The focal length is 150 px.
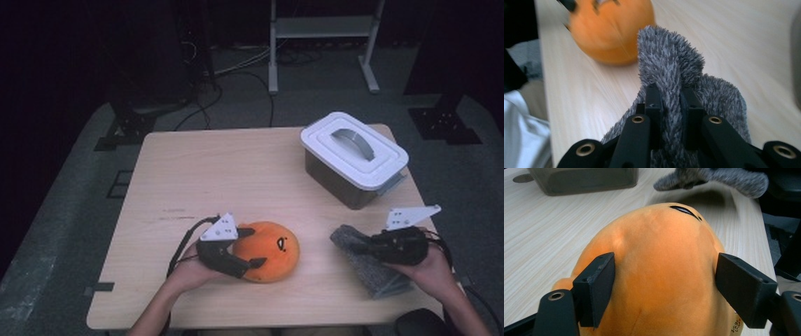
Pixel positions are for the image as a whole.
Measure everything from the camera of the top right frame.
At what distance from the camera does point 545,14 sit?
38.5 cm

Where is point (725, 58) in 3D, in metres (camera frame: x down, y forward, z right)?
(-0.039, 0.229, 0.109)

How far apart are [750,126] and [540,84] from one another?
40.8cm

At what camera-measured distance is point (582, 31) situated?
191 mm

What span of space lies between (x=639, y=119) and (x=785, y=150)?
2.19 inches

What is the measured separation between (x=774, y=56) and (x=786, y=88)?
0.182ft

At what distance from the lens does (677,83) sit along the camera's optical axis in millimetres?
89

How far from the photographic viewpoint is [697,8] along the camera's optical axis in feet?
1.042

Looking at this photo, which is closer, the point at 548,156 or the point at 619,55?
the point at 619,55

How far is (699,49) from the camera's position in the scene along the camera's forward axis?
0.246 m

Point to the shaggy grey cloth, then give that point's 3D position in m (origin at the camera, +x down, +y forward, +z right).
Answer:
[672, 70], at (-0.008, 0.093, 0.012)

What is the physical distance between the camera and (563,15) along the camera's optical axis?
1.215 feet

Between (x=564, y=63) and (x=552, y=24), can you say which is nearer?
(x=564, y=63)

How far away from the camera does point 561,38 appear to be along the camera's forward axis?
31.3 cm

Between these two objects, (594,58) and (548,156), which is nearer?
(594,58)

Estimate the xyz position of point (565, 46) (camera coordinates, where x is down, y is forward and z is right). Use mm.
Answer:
(-75, 297, -171)

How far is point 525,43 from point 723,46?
190.6 cm

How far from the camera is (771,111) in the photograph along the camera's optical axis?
0.173 m
